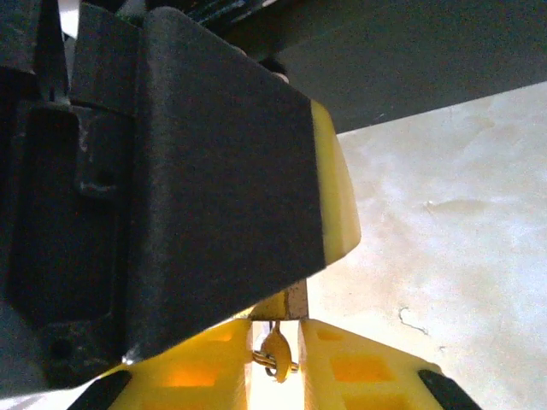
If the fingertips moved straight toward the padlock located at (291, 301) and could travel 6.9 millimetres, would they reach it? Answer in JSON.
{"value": false}
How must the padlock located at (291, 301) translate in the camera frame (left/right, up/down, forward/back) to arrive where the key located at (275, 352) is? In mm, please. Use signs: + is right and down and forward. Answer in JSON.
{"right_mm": -4, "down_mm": 14, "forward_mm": 4}
